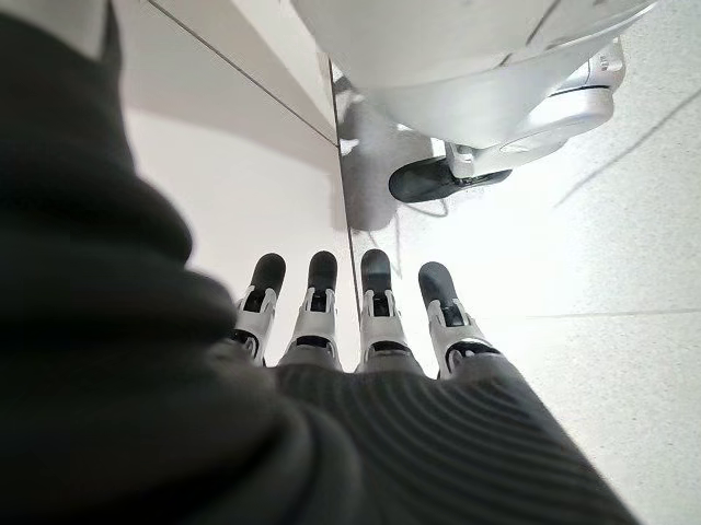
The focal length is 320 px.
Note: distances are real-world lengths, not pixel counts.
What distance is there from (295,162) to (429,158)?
26.6 centimetres

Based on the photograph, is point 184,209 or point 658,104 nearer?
point 184,209

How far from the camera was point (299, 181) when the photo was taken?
37.7 cm

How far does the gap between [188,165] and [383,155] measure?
16.23 inches

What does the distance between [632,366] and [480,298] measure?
0.705 feet

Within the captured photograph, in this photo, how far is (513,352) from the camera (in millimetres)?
508

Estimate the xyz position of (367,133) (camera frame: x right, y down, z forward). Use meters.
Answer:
(0.076, -0.223, 0.558)

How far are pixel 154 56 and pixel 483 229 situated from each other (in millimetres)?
481

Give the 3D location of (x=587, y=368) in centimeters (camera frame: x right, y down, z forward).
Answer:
(38.5, 15.1, 47.3)

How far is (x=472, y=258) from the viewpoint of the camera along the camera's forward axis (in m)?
0.522

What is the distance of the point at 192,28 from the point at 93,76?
10.1 cm

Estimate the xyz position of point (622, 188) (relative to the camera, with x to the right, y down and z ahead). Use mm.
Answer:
(415, -105, 449)

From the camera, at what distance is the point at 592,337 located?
0.470m

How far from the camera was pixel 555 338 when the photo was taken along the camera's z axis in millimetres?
487

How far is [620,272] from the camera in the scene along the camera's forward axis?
454 millimetres

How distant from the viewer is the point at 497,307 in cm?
51.4

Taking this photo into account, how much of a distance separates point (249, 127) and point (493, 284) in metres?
0.431

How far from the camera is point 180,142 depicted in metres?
0.202

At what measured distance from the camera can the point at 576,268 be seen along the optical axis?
0.473 m

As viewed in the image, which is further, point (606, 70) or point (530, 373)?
point (530, 373)

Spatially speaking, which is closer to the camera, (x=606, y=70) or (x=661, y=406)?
(x=606, y=70)
